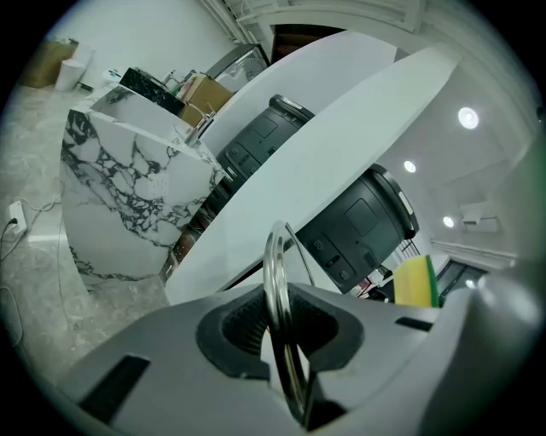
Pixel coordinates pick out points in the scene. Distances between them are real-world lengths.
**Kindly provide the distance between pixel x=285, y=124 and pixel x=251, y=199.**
63.5 centimeters

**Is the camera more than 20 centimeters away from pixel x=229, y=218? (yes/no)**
yes

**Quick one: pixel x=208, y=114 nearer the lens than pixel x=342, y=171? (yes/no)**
no

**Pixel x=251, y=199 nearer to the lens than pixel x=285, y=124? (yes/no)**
yes

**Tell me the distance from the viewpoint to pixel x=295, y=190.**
34.3 centimeters

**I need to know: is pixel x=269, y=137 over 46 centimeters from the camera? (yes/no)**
yes

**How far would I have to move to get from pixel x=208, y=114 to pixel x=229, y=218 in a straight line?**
42.5 centimeters

